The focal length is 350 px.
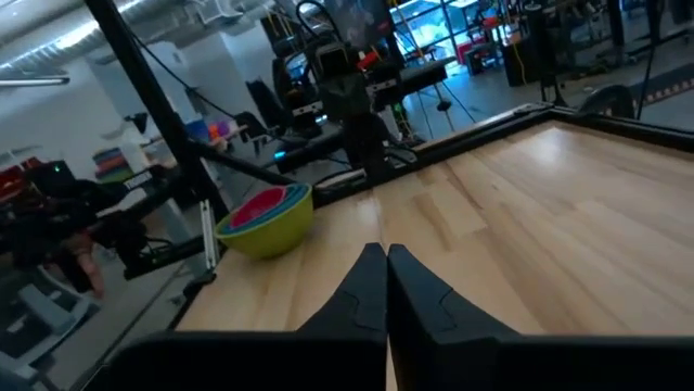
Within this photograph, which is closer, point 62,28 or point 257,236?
point 257,236

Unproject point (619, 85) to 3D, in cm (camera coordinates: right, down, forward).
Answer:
(46.3, -19.2, 60.0)

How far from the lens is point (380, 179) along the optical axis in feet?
2.457

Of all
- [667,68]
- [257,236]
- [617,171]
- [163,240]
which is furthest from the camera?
[667,68]

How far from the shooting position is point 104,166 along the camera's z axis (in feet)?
6.409

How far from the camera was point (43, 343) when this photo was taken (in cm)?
138.2

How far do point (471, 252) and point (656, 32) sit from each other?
179.15 inches

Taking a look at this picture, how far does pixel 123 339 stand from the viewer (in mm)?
2105

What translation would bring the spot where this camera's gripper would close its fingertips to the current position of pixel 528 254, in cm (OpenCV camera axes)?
(17.8, 4.2, 26.1)

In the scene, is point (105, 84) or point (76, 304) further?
point (105, 84)

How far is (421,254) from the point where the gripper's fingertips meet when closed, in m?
0.351

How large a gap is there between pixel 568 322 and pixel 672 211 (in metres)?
0.179

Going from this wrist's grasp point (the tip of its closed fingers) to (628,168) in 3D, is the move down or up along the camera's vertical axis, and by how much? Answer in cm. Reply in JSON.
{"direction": "up", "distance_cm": 5.4}

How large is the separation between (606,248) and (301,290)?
1.146ft

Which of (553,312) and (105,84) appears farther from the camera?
(105,84)

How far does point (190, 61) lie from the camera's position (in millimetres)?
4490

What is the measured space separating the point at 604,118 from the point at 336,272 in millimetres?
497

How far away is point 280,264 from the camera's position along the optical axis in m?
0.577

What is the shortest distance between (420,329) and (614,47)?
4755mm

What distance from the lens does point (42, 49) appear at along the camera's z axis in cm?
354.1

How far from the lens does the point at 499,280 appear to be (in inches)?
13.84

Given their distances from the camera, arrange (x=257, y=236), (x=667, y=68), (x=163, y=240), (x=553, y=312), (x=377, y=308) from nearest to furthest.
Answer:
(x=377, y=308)
(x=553, y=312)
(x=257, y=236)
(x=163, y=240)
(x=667, y=68)

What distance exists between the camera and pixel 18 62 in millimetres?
3527

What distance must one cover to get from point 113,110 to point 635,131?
4448 millimetres

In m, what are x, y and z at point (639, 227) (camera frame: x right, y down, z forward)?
(0.283, 0.030, 0.342)

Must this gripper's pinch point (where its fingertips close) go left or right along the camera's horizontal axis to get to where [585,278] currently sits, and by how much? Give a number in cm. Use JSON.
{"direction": "right", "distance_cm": 19.9}

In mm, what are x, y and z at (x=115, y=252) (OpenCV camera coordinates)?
(-542, 128, 810)
